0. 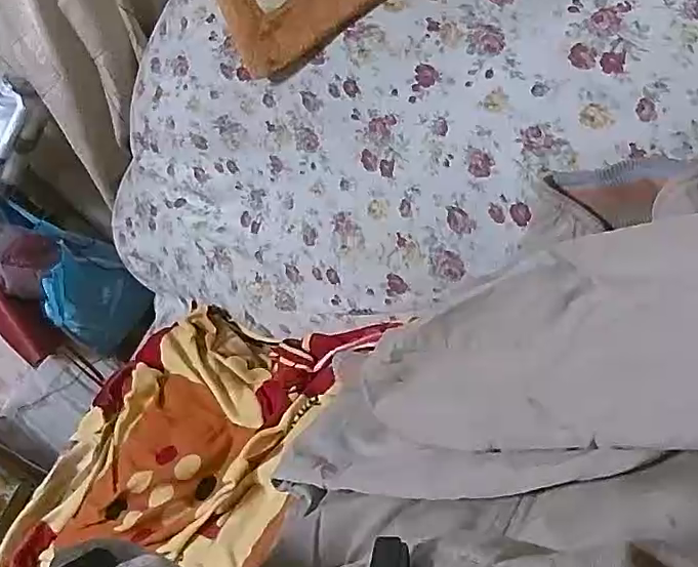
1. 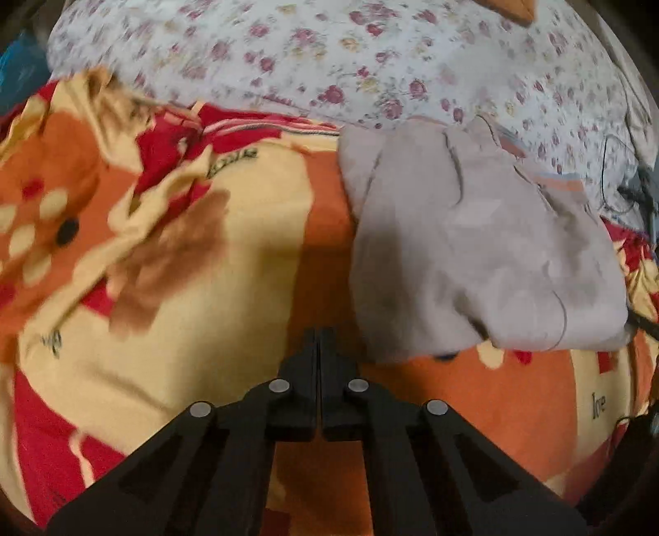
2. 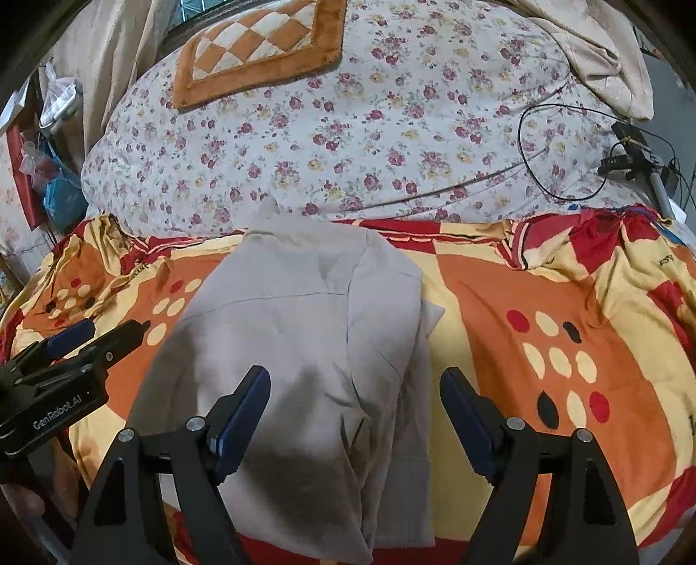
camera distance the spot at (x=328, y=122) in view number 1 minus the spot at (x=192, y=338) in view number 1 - 6.7 inches.
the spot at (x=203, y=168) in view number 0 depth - 34.4 inches.
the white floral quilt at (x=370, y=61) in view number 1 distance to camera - 9.2 inches.
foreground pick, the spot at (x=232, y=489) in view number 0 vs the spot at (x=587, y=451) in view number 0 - The spot at (x=587, y=451) in view number 0.
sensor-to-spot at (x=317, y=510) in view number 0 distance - 16.9 inches.
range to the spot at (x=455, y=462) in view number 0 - 13.7 inches.
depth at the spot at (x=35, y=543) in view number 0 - 27.4 inches.
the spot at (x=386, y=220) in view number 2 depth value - 17.2 inches.
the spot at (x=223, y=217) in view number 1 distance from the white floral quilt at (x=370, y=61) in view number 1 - 10.8 inches.
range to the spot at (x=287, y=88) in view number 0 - 27.8 inches.
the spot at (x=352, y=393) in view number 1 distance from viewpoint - 2.8 inches.
